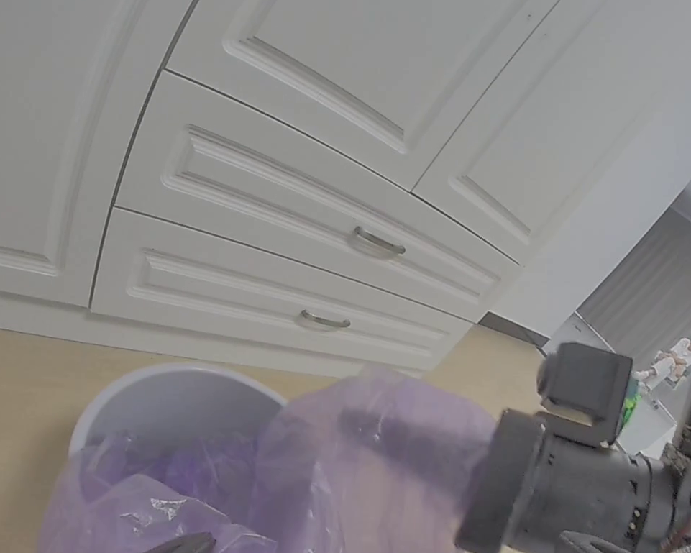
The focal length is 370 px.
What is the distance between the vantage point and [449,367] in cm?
126.2

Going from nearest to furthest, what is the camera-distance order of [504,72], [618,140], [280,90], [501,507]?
[501,507] → [280,90] → [504,72] → [618,140]

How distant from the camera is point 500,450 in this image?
0.348ft

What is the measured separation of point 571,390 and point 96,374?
648 millimetres

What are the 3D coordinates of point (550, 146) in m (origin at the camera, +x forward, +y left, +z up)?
(0.646, -0.377, 0.262)

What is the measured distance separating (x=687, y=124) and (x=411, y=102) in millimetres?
2005

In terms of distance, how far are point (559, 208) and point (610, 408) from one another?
749mm

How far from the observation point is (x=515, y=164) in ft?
2.126

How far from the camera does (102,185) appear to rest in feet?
1.463

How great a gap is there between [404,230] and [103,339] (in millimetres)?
551

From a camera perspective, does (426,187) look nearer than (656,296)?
Yes

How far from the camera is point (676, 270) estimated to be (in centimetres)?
435.0

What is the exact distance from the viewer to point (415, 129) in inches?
21.80

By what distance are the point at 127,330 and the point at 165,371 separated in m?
0.328

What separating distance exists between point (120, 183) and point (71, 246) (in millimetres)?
118

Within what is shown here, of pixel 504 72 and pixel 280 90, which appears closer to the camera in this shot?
pixel 280 90

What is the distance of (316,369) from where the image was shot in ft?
2.670

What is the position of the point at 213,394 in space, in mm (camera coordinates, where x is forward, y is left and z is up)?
(366, 140, -117)

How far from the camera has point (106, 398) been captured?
267 millimetres

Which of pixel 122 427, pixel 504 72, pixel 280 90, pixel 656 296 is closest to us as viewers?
pixel 122 427

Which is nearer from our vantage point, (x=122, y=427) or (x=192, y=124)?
(x=122, y=427)

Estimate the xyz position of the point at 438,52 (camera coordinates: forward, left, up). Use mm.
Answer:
(490, -121, 320)

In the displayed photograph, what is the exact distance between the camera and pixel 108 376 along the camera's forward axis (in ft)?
1.786
